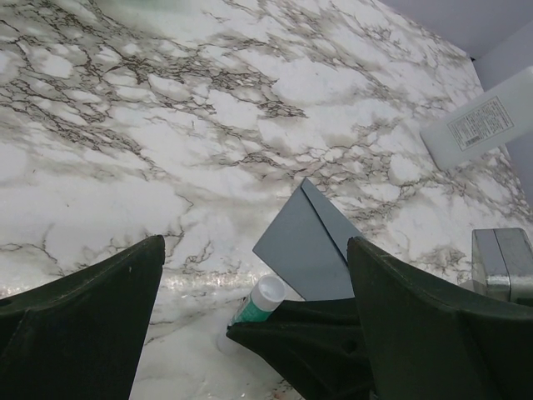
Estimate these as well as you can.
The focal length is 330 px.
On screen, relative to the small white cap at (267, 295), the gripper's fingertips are higher.
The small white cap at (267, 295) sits 62mm from the gripper's fingertips.
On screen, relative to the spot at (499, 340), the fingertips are higher.
